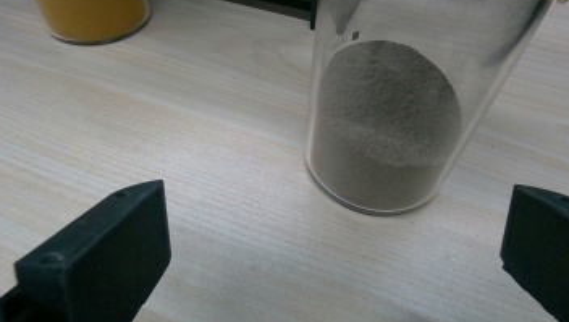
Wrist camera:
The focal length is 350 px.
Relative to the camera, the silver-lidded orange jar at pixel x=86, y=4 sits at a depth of 184 millimeters.
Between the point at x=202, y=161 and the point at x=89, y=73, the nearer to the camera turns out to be the point at x=202, y=161.
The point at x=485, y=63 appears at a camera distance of 82 millimeters.
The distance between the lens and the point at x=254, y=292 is 111 millimeters.
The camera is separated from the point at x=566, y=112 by 169 millimeters.
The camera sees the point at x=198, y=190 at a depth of 137 millimeters.
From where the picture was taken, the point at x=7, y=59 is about 192 millimeters away.
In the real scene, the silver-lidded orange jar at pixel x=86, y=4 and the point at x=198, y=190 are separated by 122 millimeters, point to point.
